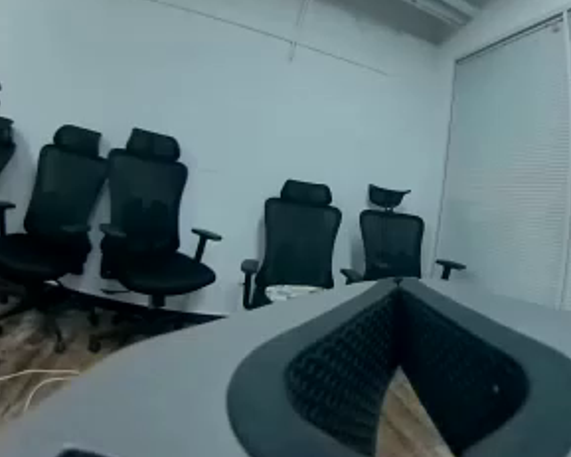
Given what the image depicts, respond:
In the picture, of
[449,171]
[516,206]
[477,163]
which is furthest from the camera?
[449,171]

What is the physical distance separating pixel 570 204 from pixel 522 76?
2.977 ft

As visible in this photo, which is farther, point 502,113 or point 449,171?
point 449,171

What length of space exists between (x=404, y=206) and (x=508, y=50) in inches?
58.71

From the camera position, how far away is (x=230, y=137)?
2.046 meters

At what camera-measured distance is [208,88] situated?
1961mm

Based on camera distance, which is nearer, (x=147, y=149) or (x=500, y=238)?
(x=500, y=238)

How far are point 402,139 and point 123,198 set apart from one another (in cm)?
202.7

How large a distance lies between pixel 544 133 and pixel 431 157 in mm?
1073

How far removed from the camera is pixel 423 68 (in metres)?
2.179

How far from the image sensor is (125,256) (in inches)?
70.62

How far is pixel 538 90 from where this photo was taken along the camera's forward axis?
118.5 centimetres

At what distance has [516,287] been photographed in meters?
1.420

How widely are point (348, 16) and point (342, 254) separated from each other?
193.5cm

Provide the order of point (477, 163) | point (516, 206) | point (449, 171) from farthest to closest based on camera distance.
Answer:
1. point (449, 171)
2. point (477, 163)
3. point (516, 206)

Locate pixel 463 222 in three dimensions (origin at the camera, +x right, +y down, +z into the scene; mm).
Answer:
(1219, 15, 1878)

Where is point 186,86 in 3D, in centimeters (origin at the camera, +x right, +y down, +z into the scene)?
(-71.5, -90.5, 193.4)

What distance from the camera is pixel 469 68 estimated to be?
1.767 metres

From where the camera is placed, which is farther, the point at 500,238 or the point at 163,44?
the point at 163,44

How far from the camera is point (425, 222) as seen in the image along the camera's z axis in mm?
2288

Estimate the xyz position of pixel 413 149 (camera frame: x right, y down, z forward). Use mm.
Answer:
(1056, -636, 2286)

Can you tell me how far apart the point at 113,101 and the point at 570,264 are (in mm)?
2838

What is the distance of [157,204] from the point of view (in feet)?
6.213
